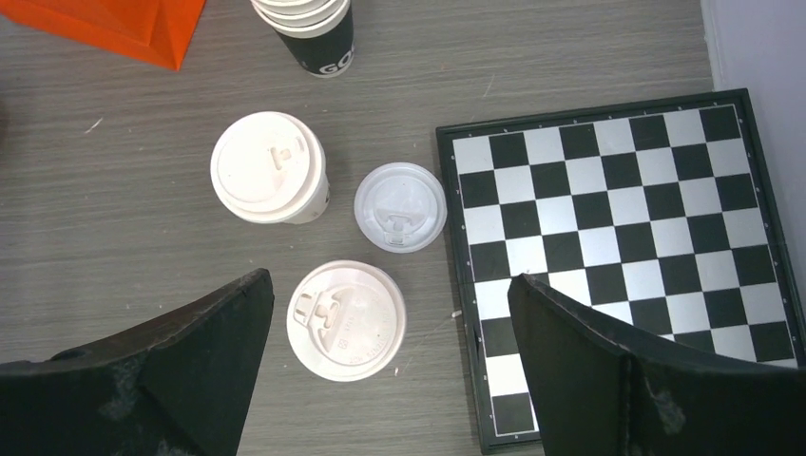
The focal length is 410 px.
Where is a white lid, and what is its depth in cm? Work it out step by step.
Pixel: (401, 209)
Edge pixels: (355, 207), (446, 207)
Size in pixels = 446 - 355 = 91 px
True size ~ 9.1 cm
Distance = focal length * true size / size in pixels = 410 * 9.1 / 91 = 41.0 cm
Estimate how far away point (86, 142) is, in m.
0.448
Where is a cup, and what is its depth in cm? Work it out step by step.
Pixel: (267, 161)
Edge pixels: (210, 168), (324, 168)
Size in pixels = 324 - 210 = 114 px
True size ~ 9.0 cm
Distance = focal length * true size / size in pixels = 410 * 9.0 / 114 = 32.4 cm
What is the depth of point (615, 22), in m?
0.448
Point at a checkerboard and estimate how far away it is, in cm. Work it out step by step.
Pixel: (611, 199)
Edge pixels: (461, 289), (782, 244)
Size in pixels = sqrt((782 - 461)**2 + (289 - 244)**2) = 324 px
True size ~ 31.3 cm
Distance = focal length * true size / size in pixels = 410 * 31.3 / 324 = 39.6 cm
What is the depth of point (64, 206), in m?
0.439
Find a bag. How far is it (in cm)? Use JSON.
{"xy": [141, 28], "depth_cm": 39.0}
